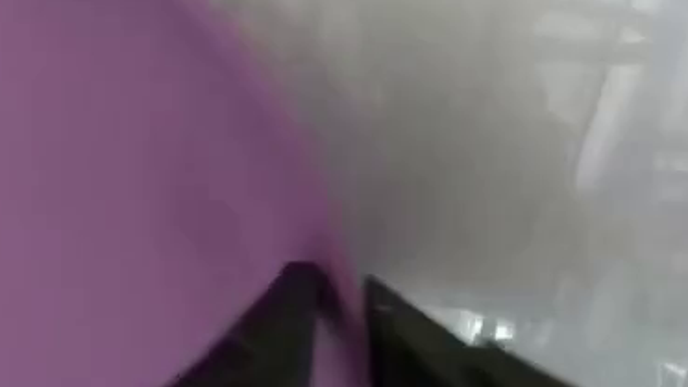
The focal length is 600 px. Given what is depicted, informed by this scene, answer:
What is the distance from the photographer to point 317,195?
0.373ft

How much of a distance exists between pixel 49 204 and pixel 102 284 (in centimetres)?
2.1

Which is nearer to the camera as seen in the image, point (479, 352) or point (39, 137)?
point (479, 352)

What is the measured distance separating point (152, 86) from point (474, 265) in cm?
7.1

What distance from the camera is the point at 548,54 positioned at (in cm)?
10.7

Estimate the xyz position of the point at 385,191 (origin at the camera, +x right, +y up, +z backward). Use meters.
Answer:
(0.008, 0.000, -0.117)

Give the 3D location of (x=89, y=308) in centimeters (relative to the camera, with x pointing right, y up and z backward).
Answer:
(-5.6, -2.5, -12.6)

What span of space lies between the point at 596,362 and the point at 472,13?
0.07 meters

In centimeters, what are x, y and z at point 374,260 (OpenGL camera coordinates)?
(0.6, -1.3, -12.1)

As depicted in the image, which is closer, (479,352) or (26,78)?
(479,352)

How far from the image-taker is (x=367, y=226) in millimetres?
120

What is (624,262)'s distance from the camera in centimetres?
11.2

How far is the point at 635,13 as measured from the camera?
0.10m

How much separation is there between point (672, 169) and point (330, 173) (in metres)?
0.06

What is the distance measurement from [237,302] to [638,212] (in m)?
0.08

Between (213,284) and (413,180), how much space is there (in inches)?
1.78

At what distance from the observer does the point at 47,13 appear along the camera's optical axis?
11.1cm

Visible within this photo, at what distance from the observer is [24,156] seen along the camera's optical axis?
4.70 inches

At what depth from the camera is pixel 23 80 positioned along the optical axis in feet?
0.38

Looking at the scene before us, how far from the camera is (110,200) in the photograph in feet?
0.40

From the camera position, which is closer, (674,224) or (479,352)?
(479,352)
